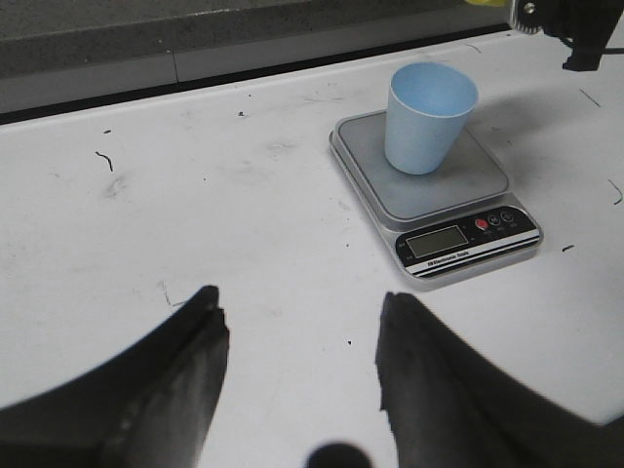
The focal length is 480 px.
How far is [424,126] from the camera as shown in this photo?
0.401 metres

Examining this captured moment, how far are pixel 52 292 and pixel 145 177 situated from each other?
141 mm

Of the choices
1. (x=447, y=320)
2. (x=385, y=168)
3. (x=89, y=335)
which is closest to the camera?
(x=89, y=335)

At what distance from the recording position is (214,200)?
476 millimetres

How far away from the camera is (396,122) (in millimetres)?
418

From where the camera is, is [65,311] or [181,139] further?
[181,139]

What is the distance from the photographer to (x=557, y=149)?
1.823ft

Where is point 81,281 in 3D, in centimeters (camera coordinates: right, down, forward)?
(-19.7, 5.9, 41.0)

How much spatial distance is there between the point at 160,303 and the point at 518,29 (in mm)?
358

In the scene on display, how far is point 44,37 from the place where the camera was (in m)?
0.470

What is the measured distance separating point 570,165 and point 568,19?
218 millimetres

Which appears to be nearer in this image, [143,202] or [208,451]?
[208,451]

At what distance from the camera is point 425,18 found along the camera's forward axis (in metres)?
0.643

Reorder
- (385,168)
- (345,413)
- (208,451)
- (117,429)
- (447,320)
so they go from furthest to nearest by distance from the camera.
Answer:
(385,168)
(447,320)
(345,413)
(208,451)
(117,429)

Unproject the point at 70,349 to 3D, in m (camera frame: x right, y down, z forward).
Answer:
(-0.187, 0.106, 0.372)

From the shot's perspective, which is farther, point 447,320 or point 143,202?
point 143,202

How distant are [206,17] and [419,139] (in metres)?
0.272

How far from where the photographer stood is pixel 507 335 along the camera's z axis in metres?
0.403

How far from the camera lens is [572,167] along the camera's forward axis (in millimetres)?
538

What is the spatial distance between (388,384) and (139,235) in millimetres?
376

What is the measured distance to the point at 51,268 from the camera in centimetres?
41.6

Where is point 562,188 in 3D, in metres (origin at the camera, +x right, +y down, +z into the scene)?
(0.267, -0.025, 0.516)

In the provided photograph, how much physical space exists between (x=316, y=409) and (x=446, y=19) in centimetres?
54.1
